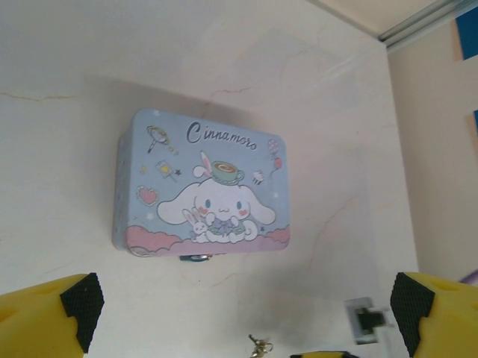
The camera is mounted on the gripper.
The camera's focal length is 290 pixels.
To grasp the light blue cartoon-printed tin box at column 202, row 184, the jaws have to slide left.
Along where the gripper points, the separation between its tips and the light blue cartoon-printed tin box at column 202, row 184 is 18 centimeters.
